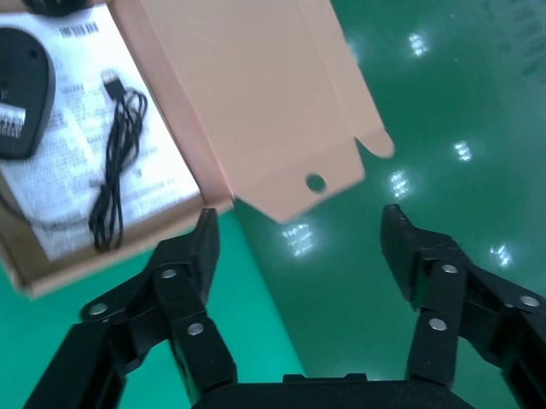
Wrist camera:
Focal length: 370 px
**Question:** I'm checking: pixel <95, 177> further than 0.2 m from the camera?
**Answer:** Yes.

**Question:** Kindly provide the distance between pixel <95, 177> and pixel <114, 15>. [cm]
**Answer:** 16.4

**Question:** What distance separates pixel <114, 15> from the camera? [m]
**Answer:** 0.365

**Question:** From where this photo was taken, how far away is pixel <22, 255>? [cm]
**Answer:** 29.4

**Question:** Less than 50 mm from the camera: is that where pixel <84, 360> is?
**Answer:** No.

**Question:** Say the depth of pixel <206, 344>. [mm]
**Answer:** 83

